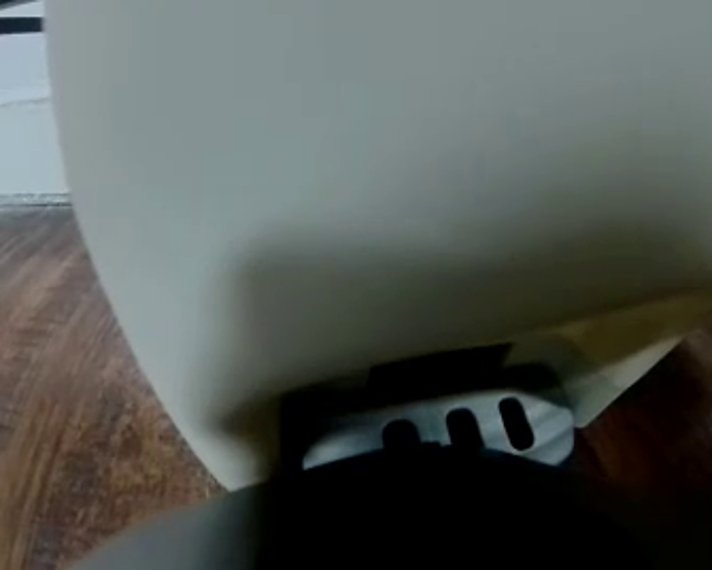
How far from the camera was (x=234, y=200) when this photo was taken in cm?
8.2

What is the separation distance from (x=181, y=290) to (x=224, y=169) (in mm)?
35

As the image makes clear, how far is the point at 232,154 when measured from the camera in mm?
80

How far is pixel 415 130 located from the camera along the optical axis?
7.0cm

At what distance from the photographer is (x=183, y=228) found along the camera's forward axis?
0.11 metres

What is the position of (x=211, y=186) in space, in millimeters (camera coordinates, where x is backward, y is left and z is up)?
(-83, 39, 25)

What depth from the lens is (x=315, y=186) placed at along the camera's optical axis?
78 mm

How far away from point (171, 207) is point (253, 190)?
47 millimetres

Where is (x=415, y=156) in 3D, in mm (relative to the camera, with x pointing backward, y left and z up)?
(-72, -13, 31)

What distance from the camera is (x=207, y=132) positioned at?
3.21 inches

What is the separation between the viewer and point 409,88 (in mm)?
70

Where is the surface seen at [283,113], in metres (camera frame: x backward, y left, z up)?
(-0.076, 0.019, 0.042)

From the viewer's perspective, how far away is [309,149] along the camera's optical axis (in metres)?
0.08

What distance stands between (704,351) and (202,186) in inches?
16.05

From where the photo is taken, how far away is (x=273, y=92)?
0.250 ft
